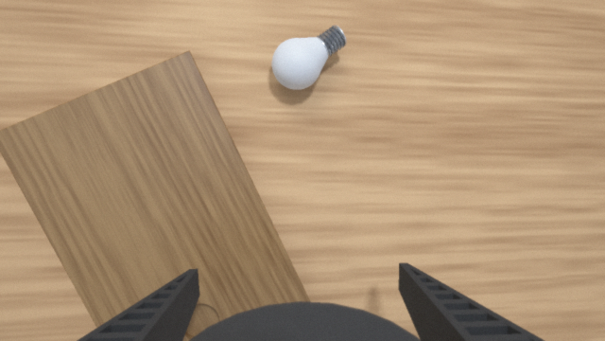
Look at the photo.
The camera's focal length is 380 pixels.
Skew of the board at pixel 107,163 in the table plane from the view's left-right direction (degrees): 65
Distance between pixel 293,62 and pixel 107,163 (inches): 4
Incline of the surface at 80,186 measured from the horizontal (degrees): 0
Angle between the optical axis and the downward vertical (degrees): 9
